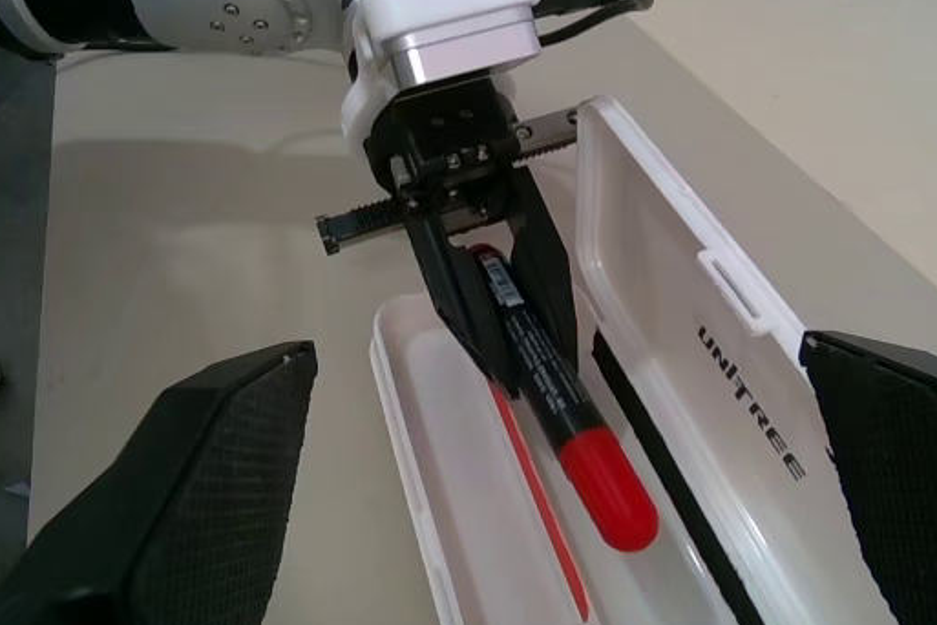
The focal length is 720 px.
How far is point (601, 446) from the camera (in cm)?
20.2
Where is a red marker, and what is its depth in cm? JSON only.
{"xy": [587, 450], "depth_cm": 20.1}
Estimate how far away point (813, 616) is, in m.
0.206
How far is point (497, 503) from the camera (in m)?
0.254
